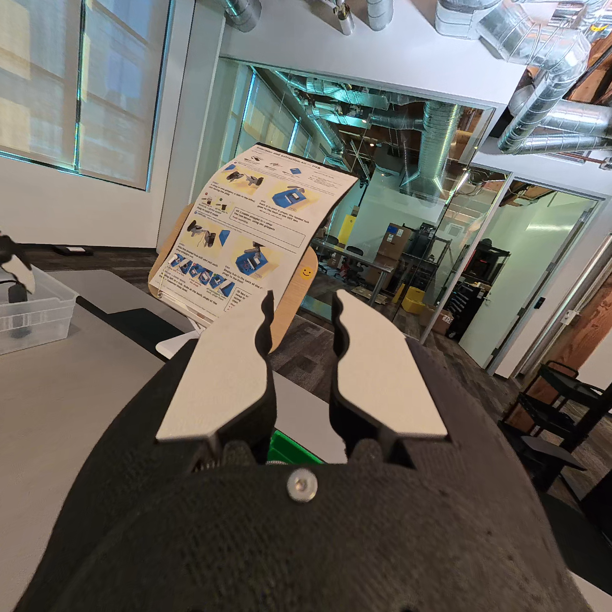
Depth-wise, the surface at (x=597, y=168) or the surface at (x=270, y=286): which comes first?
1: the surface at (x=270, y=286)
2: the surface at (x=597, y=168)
1
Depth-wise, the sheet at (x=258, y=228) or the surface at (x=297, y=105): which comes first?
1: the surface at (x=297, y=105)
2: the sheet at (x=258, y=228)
2
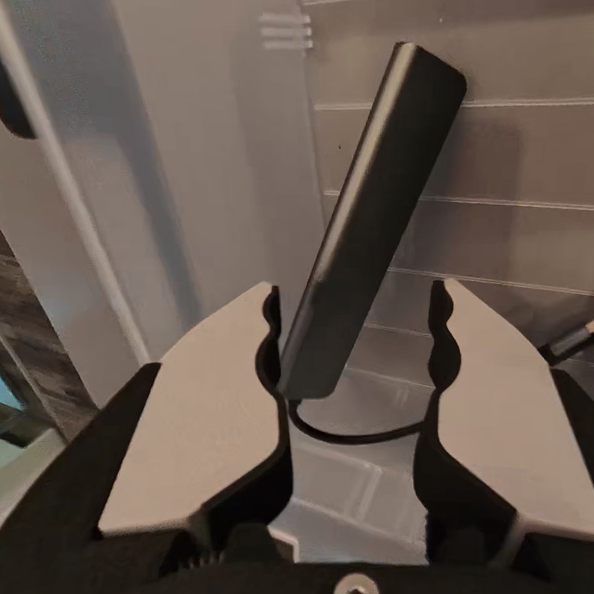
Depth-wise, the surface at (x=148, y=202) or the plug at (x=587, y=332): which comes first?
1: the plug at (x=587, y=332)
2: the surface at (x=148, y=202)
1
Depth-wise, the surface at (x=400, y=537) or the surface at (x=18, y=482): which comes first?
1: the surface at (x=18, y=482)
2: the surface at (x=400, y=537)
2
